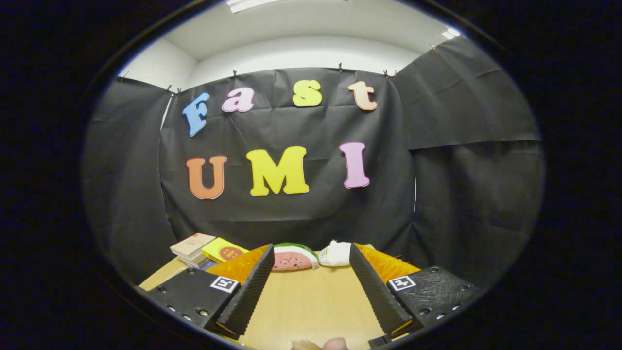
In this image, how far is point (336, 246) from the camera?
25.54 inches

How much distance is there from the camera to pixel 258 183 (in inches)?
35.04

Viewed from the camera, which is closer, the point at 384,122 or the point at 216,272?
the point at 216,272

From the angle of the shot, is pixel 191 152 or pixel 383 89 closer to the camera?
pixel 191 152

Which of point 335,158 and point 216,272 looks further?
point 335,158

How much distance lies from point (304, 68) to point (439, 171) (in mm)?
1215

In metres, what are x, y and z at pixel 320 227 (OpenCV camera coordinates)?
(0.030, 0.354, 0.919)

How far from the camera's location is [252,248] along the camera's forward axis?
0.870m

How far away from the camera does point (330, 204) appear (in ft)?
2.987

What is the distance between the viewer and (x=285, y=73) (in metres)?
0.868

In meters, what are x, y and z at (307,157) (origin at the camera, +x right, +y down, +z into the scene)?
(-0.045, -0.136, 0.909)

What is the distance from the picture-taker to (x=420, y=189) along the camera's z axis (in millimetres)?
892

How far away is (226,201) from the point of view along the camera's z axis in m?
0.863

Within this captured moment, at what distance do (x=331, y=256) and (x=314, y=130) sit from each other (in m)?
0.797

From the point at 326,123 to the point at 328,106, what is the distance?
0.141 m

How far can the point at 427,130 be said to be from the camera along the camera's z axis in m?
0.737

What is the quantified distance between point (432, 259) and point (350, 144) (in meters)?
1.028
